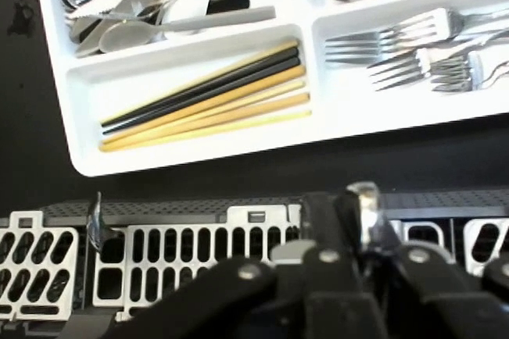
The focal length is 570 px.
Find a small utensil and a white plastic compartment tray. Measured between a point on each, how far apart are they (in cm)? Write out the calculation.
Small utensil: pixel (131, 33), depth ≈ 49.3 cm
White plastic compartment tray: pixel (107, 83), depth ≈ 53.2 cm
Gap in the image plane ≈ 4.6 cm
Depth gap = 53.2 − 49.3 = 3.9 cm
Distance = √(gap in the image plane² + depth gap²) = √(4.6² + 3.9²) = 6.0 cm
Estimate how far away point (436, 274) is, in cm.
12.1
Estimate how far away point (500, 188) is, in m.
0.460
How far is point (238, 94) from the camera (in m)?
0.504
